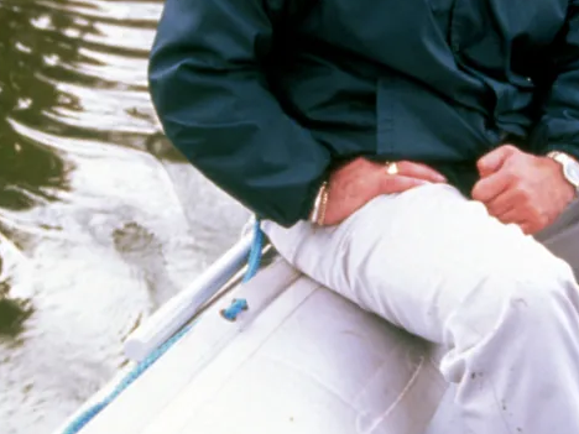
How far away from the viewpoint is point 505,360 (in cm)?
216

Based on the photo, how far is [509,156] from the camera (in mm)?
2555

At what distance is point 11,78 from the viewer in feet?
22.5

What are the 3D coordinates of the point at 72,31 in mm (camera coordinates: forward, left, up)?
(7720, 1282, 1096)

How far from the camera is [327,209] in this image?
8.25ft

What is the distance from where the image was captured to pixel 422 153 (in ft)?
8.48

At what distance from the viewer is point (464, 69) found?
2.67 meters

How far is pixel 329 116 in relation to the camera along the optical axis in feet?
8.53

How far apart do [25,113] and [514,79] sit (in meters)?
4.01

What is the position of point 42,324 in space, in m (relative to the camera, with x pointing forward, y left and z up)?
(4.48, 0.83, -0.36)

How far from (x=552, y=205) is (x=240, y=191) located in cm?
61

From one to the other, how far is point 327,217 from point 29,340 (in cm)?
212

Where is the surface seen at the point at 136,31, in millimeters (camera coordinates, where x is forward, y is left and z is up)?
(7737, 904, 1099)

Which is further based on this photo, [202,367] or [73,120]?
[73,120]

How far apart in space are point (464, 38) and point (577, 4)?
361mm

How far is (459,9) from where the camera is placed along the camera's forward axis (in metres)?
2.62

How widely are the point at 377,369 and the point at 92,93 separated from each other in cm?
447

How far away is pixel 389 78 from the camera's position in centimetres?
259

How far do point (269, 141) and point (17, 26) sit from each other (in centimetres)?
563
